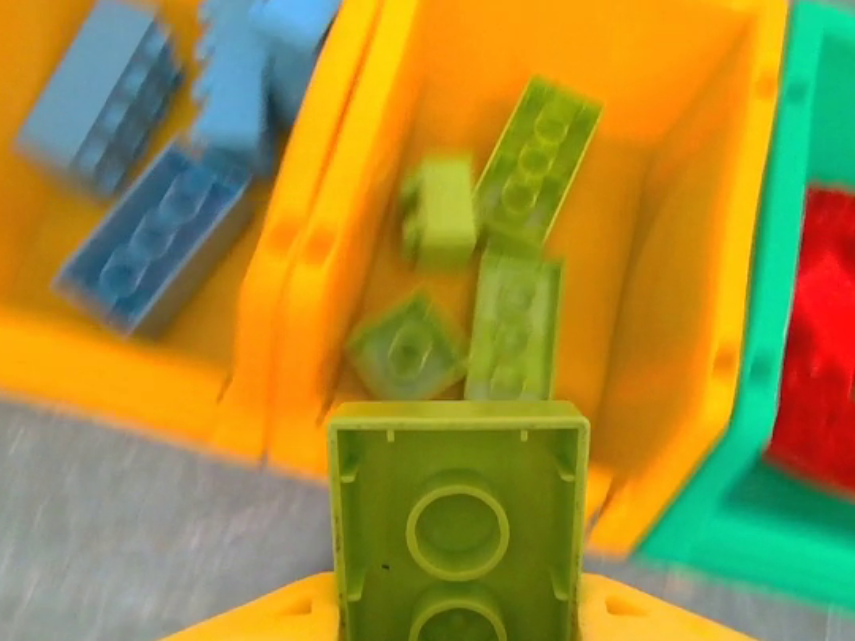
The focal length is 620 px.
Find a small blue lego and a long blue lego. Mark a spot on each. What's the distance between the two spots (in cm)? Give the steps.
Small blue lego: at (233, 128), depth ≈ 20.9 cm
Long blue lego: at (174, 223), depth ≈ 21.1 cm
Offset in the image plane ≈ 3.8 cm
Depth offset = 21.1 − 20.9 = 0.2 cm
Distance = √(offset in the image plane² + depth offset²) = √(3.8² + 0.2²) = 3.8 cm
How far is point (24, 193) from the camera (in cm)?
21.4
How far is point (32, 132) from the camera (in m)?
0.202
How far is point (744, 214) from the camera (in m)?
0.178
